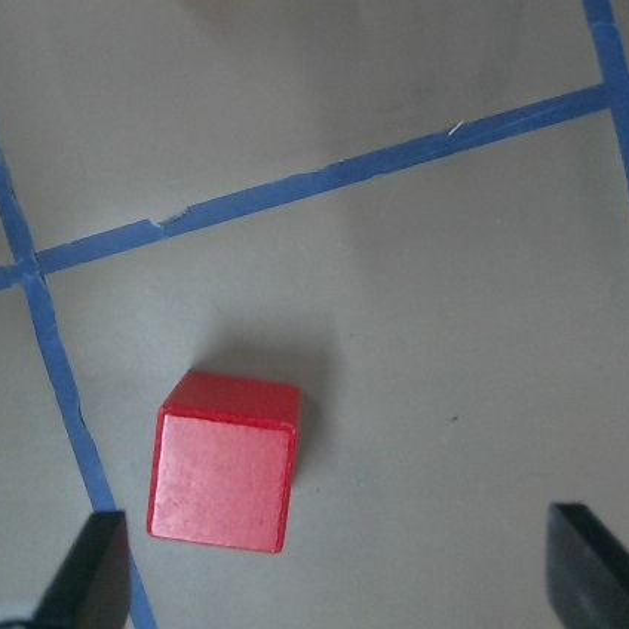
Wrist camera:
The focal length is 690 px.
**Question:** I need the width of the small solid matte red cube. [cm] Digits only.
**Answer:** 4.9

